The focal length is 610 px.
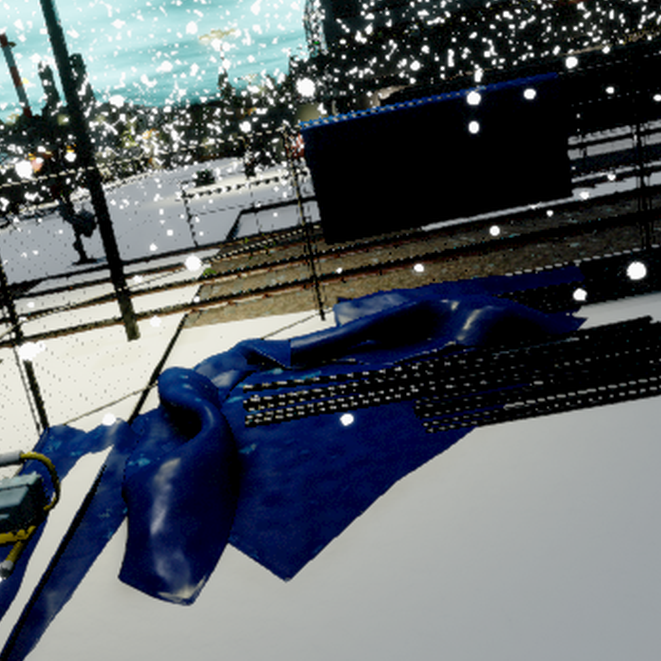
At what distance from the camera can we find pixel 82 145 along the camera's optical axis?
9234 millimetres

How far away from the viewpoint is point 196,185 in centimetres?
4306

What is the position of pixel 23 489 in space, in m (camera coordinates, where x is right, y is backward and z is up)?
(-1.48, -2.97, -0.74)

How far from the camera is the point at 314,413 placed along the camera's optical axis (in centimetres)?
677

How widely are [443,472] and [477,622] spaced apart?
160 cm

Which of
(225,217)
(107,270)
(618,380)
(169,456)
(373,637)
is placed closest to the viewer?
(373,637)

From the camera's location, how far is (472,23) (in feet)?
154

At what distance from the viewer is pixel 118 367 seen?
9.20m

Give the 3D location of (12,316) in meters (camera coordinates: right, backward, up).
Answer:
(-3.68, -6.82, 0.19)

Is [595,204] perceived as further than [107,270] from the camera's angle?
No

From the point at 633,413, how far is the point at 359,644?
3.43 metres

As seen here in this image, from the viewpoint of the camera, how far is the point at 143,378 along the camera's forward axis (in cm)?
856

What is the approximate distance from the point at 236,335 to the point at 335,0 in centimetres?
4431

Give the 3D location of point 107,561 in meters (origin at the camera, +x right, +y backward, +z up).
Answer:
(-1.86, -5.23, -1.85)

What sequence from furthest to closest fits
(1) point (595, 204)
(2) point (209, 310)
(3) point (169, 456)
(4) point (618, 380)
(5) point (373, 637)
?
(1) point (595, 204) > (2) point (209, 310) > (4) point (618, 380) > (3) point (169, 456) > (5) point (373, 637)

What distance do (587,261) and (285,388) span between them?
5609mm

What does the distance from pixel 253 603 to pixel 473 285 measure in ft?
20.1

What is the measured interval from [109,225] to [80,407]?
3.25m

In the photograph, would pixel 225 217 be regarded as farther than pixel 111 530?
Yes

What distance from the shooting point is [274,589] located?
4.62 m

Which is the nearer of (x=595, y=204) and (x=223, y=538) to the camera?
(x=223, y=538)

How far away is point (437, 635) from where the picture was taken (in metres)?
4.06

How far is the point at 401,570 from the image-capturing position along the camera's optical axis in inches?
182
